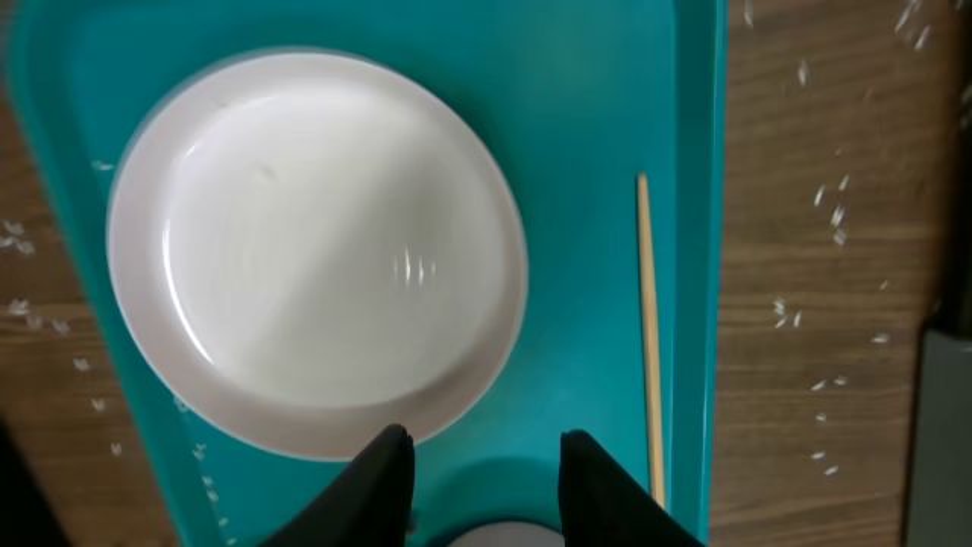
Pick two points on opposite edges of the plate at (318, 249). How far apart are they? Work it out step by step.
Physical span ≈ 19.8 cm
Edge pixels: (118, 303), (514, 204)
Apparent span = √((514 − 118)² + (303 − 204)²) = 408 px
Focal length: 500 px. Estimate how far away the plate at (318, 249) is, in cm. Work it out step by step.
Depth = focal length × physical span / apparent span = 500 × 19.8 / 408 = 24.3 cm
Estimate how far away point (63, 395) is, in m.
0.276
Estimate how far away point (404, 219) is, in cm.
23.5
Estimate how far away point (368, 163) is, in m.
0.228
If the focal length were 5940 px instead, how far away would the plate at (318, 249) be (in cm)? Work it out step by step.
Depth = focal length × physical span / apparent span = 5940 × 19.8 / 408 = 288.3 cm
